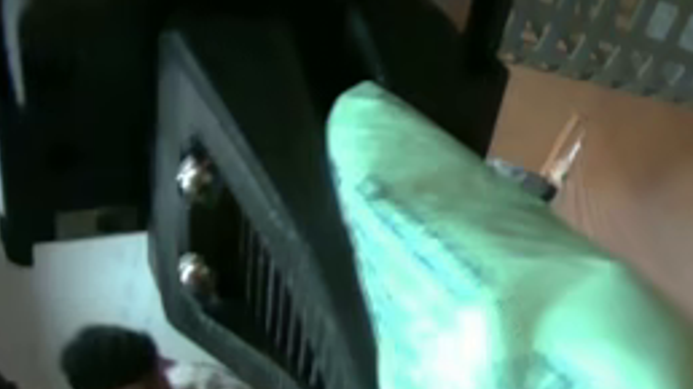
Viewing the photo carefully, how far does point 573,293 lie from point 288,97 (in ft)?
0.261

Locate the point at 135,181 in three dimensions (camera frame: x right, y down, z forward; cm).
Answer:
(-3.9, -0.2, 17.7)

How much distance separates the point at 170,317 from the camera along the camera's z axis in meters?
0.176

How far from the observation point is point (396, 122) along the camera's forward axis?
0.382ft

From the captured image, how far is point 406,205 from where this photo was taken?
0.315 ft

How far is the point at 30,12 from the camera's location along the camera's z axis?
151mm

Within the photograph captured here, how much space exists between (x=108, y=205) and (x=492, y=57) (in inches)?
3.18

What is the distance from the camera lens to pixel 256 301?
15.5 centimetres

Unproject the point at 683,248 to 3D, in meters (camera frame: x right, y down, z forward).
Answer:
(0.239, 0.037, 0.588)

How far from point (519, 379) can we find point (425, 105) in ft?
0.296

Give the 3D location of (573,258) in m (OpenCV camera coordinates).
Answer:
(0.020, 0.006, 0.074)

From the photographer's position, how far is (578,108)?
3.116 ft

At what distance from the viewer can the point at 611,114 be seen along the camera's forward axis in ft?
2.726

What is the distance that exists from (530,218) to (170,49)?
0.080m

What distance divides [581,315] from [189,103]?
0.302ft

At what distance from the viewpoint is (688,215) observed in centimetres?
59.8

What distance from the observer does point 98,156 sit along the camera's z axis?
0.564ft

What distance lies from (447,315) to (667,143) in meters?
0.644
